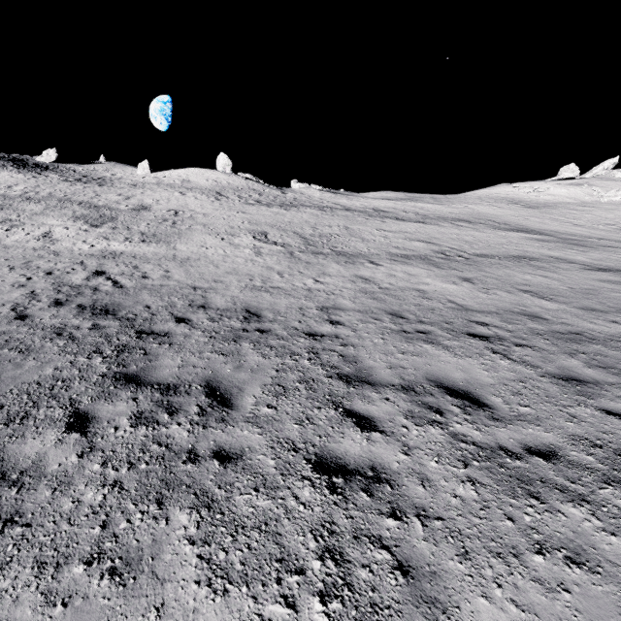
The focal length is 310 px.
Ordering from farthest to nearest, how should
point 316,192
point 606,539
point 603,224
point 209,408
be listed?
1. point 316,192
2. point 603,224
3. point 209,408
4. point 606,539

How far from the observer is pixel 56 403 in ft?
15.9

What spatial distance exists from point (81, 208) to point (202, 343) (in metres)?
27.5

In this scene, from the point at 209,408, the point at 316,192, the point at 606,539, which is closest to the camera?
the point at 606,539

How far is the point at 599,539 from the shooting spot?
304 cm

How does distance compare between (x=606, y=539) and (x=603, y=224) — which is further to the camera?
(x=603, y=224)

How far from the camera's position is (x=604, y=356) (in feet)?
22.5

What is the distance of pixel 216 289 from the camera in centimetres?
1126

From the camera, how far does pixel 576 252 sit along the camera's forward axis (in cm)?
1972

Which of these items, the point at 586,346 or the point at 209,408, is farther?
the point at 586,346

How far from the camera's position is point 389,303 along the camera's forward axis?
1023cm

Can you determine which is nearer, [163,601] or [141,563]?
[163,601]

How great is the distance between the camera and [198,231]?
20969 mm

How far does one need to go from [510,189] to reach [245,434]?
6650 centimetres

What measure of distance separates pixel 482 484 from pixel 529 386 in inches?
113

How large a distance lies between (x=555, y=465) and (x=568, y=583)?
1559 mm

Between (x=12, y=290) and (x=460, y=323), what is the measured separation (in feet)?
46.7

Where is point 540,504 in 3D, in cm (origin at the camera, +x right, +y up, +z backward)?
(253, -212, -340)

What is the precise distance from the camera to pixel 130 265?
45.8ft

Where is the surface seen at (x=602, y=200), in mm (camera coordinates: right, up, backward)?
(43285, 16349, -46094)

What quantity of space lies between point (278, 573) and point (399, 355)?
4.77m

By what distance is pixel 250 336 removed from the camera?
7508mm

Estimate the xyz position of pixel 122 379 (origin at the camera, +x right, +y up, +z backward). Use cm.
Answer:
(-334, -124, -553)
